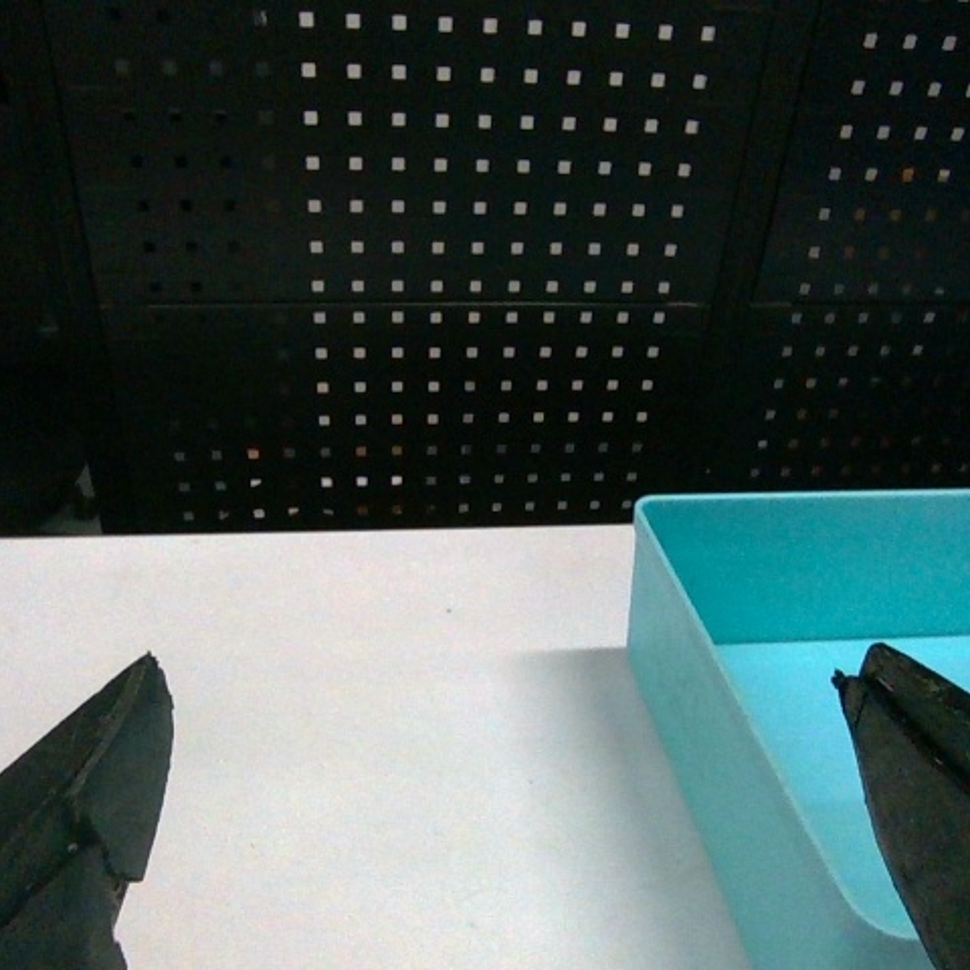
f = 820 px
Going by the picture from the wrist, should the gripper shift up or shift down to point at the turquoise box at <726, 690>?

Down.

How much lateral travel brings the tool tip in line with the turquoise box at <726, 690>?

Right by 0.106 m.

remaining gripper advance to the turquoise box at <726, 690>?

0.165 m.

